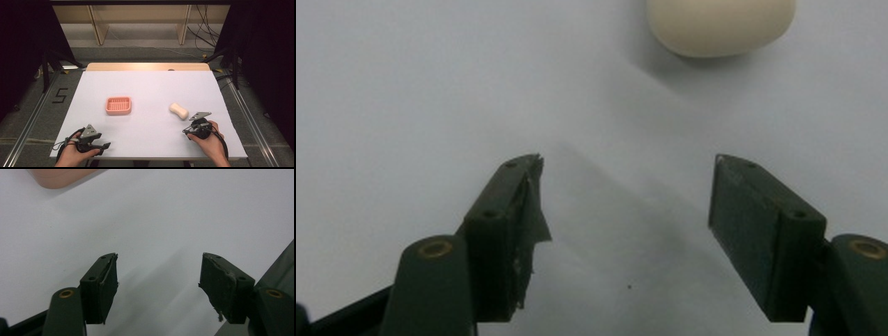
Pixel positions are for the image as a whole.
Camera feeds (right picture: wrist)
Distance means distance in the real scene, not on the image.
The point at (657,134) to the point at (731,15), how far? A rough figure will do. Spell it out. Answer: five centimetres
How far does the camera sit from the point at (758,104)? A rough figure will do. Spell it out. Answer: fourteen centimetres
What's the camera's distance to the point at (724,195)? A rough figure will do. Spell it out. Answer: nine centimetres
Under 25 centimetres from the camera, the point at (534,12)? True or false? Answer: true
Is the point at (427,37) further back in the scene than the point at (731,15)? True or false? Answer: true
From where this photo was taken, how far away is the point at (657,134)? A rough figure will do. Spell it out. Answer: thirteen centimetres
